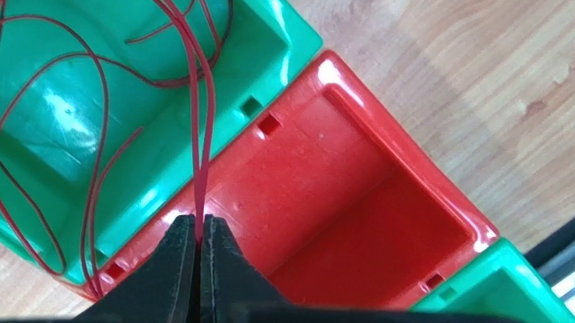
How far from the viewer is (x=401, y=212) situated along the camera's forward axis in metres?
0.277

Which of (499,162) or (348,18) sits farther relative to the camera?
(499,162)

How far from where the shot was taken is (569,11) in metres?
0.290

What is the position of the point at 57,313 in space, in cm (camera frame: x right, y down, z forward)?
(-14.5, 9.7, 29.9)

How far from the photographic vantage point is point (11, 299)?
28.7 centimetres

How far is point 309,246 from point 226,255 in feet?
0.674

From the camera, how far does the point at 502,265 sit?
244 millimetres

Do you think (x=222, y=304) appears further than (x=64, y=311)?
No

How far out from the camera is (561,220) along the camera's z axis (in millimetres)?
350

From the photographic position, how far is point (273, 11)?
175mm

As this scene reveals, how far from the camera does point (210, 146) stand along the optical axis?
0.192 m

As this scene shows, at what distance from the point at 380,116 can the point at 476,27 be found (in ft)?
0.377

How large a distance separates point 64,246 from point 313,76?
13.5 cm

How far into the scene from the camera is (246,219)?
29.6 centimetres

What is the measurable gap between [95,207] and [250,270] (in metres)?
0.147

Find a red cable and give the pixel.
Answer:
(207,137)

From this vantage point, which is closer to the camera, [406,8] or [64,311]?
[406,8]

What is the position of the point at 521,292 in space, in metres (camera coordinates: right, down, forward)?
(0.105, 0.060, 0.253)
